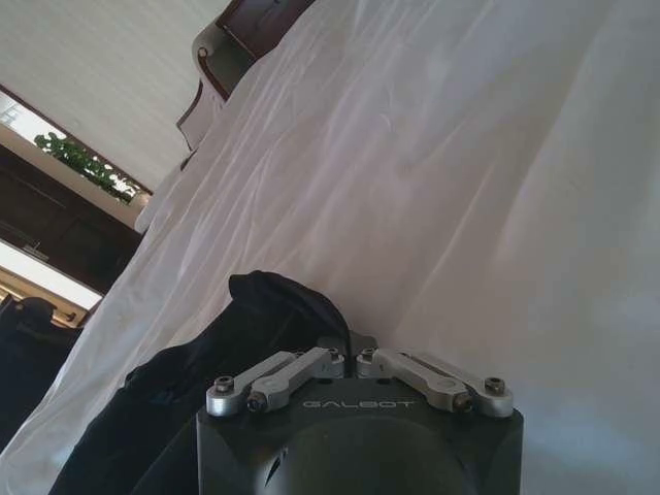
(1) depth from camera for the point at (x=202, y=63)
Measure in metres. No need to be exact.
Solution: 2.59 m
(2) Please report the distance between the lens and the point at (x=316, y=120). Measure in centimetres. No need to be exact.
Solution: 47 cm
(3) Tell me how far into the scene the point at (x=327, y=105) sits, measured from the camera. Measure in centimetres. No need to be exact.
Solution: 47 cm
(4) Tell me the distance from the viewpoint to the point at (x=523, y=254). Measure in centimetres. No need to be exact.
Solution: 18 cm
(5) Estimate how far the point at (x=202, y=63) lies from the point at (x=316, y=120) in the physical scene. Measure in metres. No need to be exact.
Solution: 2.50 m
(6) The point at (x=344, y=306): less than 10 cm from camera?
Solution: no
